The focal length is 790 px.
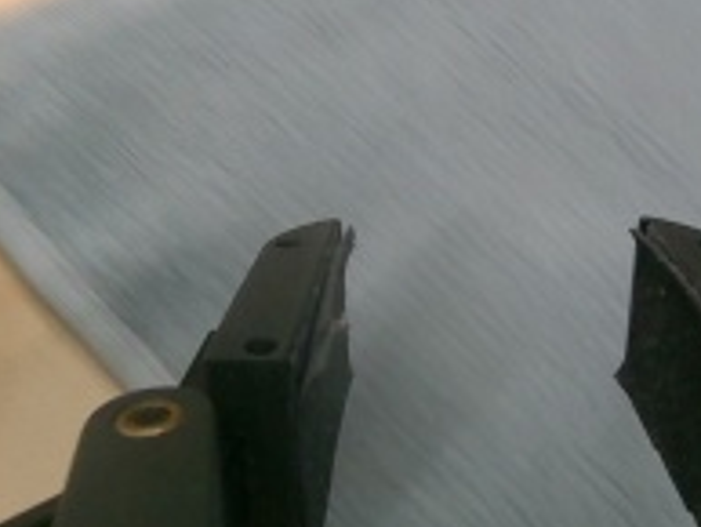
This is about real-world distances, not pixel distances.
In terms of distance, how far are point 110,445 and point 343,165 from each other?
109mm

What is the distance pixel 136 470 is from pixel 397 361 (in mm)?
88

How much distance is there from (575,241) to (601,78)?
5.0 cm

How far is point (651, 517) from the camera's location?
13.8 centimetres

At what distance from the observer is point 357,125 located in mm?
174

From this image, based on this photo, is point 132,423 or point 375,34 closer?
point 132,423

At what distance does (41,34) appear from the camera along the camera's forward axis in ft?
0.580

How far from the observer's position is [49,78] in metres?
0.171

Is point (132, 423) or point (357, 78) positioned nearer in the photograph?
point (132, 423)

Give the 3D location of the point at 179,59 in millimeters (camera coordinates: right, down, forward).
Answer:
(-38, -46, 178)

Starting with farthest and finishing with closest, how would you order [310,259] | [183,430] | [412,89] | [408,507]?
[412,89] → [408,507] → [310,259] → [183,430]

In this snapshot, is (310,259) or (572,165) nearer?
(310,259)

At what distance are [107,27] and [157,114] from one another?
27 millimetres

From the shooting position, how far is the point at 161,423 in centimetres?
7.1

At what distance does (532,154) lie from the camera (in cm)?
17.4

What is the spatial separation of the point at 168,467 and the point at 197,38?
0.137 m

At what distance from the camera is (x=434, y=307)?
0.505ft

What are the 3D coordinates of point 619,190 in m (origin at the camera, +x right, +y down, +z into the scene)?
(0.060, -0.016, 0.171)

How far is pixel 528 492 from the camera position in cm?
13.8

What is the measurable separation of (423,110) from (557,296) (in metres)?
0.053

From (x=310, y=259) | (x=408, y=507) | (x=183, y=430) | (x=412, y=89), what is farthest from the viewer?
(x=412, y=89)

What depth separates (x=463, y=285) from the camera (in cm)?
15.7

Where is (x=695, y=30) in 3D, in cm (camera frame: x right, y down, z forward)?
(9.4, -6.3, 20.5)
